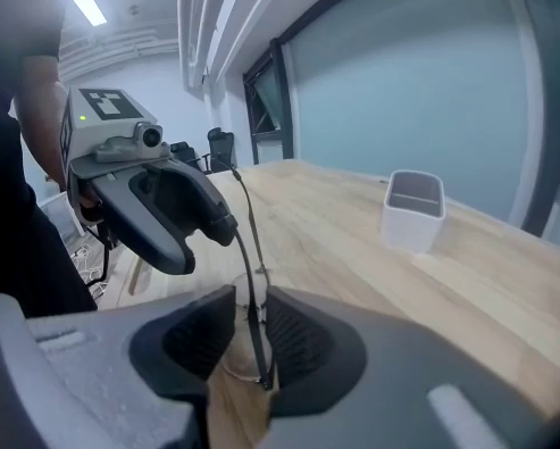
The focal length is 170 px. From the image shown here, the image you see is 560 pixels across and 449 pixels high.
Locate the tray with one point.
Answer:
[414, 209]

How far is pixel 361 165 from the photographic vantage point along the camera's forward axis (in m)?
1.041

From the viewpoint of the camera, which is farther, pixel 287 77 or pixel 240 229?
pixel 287 77

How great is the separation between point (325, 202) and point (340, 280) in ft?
0.798

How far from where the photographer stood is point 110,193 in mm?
83

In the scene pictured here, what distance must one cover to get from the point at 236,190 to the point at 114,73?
12.495ft

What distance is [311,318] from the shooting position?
0.244 feet

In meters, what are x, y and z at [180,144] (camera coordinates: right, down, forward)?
(-1.770, -1.415, 2.519)

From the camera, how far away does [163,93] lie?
2057mm

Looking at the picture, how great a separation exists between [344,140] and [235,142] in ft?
5.475

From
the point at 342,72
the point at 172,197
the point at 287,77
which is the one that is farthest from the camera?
the point at 287,77

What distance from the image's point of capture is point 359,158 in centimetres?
103.4

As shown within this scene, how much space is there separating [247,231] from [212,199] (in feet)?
0.618

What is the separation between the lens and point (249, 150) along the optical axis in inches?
92.04

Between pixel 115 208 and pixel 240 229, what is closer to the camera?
pixel 115 208

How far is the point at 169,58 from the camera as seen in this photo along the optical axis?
179.0cm

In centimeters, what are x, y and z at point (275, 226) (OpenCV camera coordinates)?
(-0.9, 0.5, 33.9)

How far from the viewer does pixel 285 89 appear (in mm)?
1294
